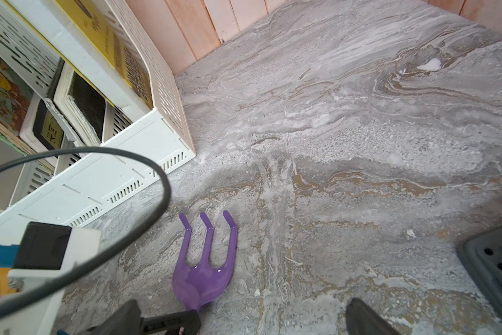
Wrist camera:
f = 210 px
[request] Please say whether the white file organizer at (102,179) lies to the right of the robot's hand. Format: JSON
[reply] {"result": false}
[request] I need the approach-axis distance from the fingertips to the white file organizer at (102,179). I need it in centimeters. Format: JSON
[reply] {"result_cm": 22}
